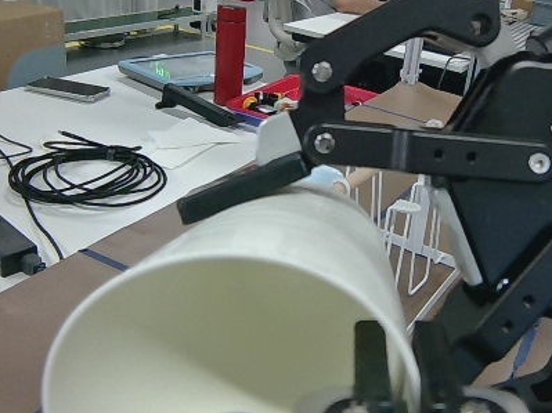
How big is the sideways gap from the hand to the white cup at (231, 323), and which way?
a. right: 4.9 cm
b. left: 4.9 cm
b
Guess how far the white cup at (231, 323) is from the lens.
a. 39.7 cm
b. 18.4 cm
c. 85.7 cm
b
